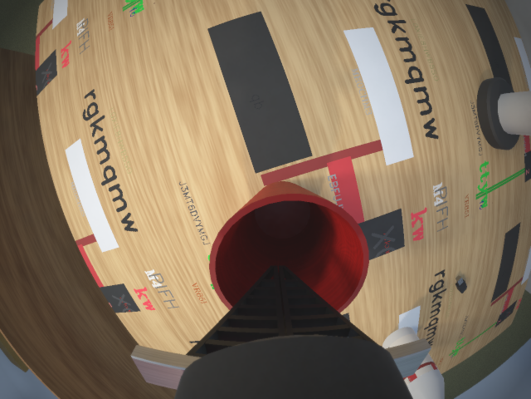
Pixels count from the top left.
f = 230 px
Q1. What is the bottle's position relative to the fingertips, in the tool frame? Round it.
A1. 17 cm right; 16 cm down; 1 cm back

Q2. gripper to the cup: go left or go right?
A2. right

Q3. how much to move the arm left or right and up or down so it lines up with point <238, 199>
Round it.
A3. 3 cm left; 2 cm up

